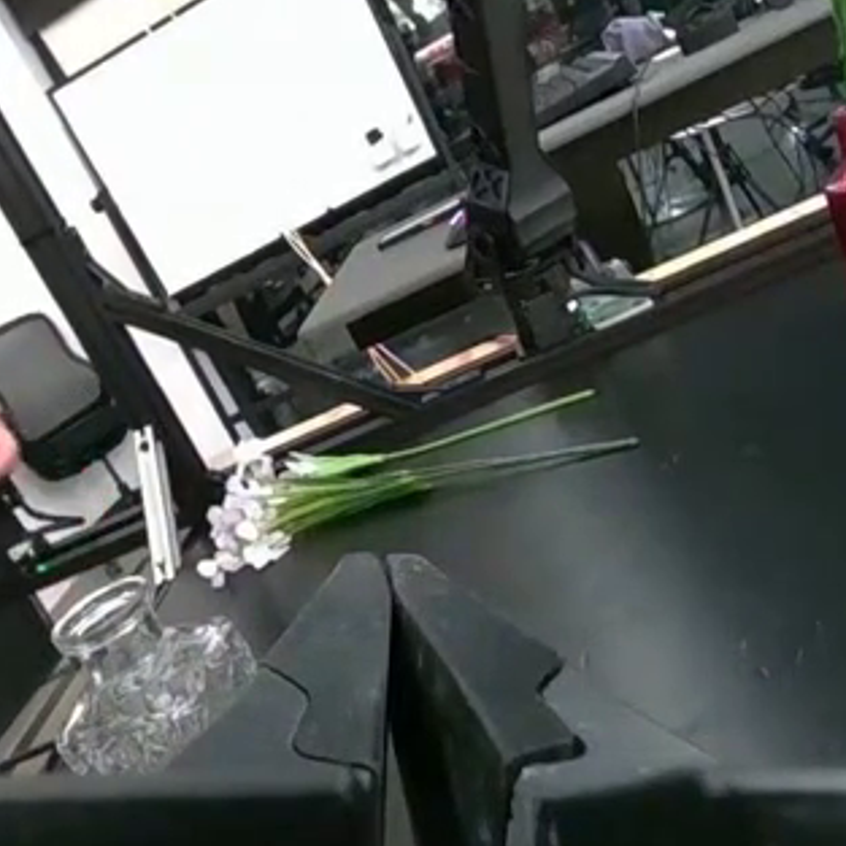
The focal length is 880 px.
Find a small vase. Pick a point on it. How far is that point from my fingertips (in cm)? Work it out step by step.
Where the fingertips would meet: pixel (400, 592), depth ≈ 10.9 cm
Small vase: pixel (168, 671), depth ≈ 35.4 cm
Forward = object depth - fingertip depth = 35.4 - 10.9 = 24.5 cm
Right of the fingertips ≈ -7.0 cm
Down from the fingertips ≈ 7.4 cm
Straight-line distance = √(forward² + right² + down²) = √(24.5² + (-7.0)² + 7.4²) = 26.5 cm
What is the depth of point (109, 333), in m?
0.774
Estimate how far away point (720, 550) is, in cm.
40.8
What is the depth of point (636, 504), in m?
0.483
